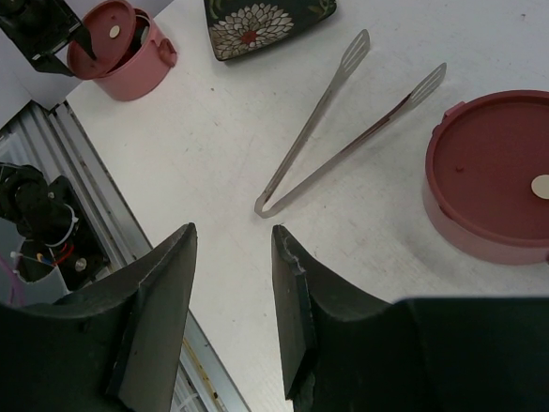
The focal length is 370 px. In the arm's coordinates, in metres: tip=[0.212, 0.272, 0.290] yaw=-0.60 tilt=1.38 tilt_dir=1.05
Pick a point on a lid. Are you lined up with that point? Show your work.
Lid: pixel (487, 158)
Where the gripper would land if it went straight down: (336, 324)
Gap right in the picture ≈ 0.157 m
Gap up in the picture ≈ 0.125 m
Picture right, in the arm's axes = (cos(yaw), sin(yaw)) = (cos(-0.60), sin(-0.60)) = (0.825, -0.565)
Picture up, in the arm's axes = (-sin(yaw), cos(yaw)) = (0.565, 0.825)
Move = gap right × picture right + gap up × picture up = 0.157 × (0.825, -0.565) + 0.125 × (0.565, 0.825) = (0.200, 0.014) m
Target = tip + move = (0.212, 0.272) + (0.200, 0.014) = (0.412, 0.286) m
Length of the move = √(0.200² + 0.014²) = 0.200 m
Lined up (within 0.02 m)? 0.200 ≥ 0.02, so no
